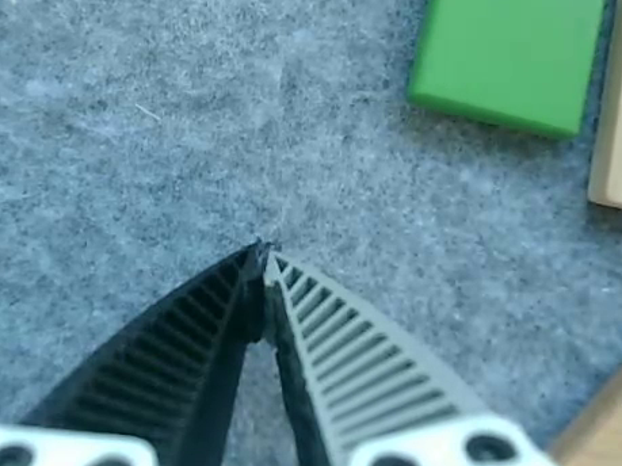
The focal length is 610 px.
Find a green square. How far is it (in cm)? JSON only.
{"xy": [508, 37], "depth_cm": 12.6}
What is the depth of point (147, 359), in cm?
9.4
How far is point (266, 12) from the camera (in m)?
0.136
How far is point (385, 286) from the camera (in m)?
0.131
